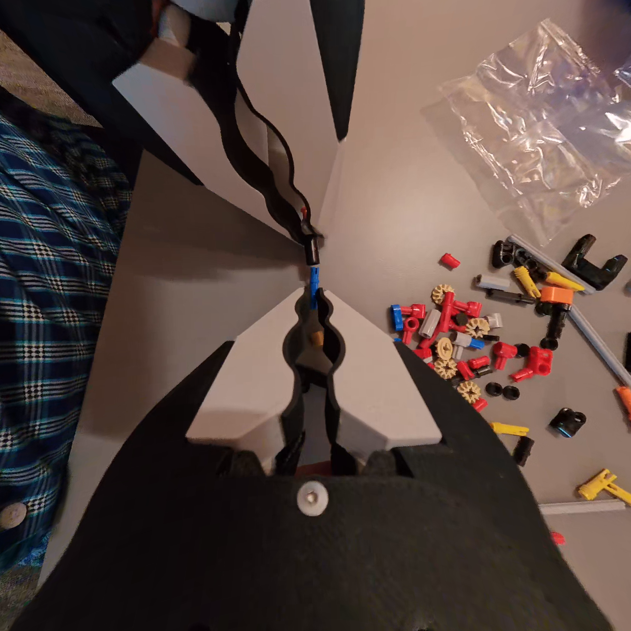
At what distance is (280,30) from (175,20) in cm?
4.0

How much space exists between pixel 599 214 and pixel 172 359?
0.890 ft

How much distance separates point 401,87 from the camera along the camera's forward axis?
0.551 ft

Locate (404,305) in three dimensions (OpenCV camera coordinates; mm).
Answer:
(53, -6, 159)

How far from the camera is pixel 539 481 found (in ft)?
0.490

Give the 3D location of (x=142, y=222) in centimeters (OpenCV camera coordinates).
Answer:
(-11.0, -5.9, 16.8)

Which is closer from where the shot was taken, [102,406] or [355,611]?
[355,611]

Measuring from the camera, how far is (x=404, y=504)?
0.049 m

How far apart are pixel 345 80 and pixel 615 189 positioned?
189 mm

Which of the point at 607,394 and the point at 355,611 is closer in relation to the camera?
the point at 355,611

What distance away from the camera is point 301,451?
15.5cm

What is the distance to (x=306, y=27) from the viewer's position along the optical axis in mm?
68

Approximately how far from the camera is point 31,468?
13.5 centimetres

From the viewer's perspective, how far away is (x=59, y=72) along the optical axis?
79mm

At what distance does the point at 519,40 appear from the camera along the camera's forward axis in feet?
0.545

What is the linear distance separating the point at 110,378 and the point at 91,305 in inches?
1.84

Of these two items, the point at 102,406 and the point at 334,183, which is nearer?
the point at 334,183

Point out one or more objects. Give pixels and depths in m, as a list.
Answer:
- black connector (312, 254): 0.146 m
- thin blue pin (314, 278): 0.152 m
- grey table (392, 211): 0.163 m
- bag (532, 136): 0.159 m
